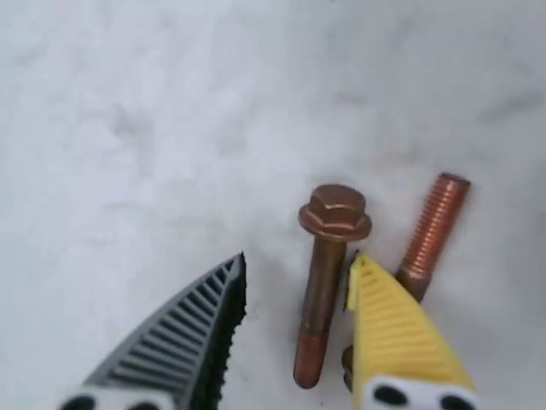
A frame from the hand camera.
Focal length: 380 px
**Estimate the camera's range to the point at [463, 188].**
11.4 cm.

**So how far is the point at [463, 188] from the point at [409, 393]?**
6.5 cm.

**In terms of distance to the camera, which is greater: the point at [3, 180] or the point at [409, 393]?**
The point at [3, 180].

